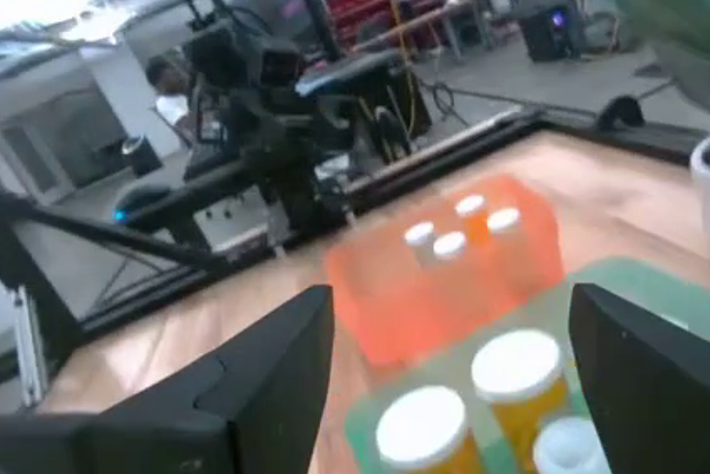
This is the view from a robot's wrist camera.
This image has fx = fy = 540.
Q: If someone dragged the round white cap at (518, 360) to the orange bin at (411, 305), would that drag bring the object closer to the camera or farther from it? Answer in JSON.
A: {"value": "farther"}
Q: Please say which way the round white cap at (518, 360) must be moved horizontally for it to be centred in this photo. Answer in JSON.
A: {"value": "left"}
Q: Which horizontal direction in the frame leads the orange bin at (411, 305) to the round white cap at (518, 360)? Answer in JSON.
A: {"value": "right"}
Q: Hey, can you tell me if the round white cap at (518, 360) is narrower than 2 centimetres? Answer in JSON.
A: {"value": false}
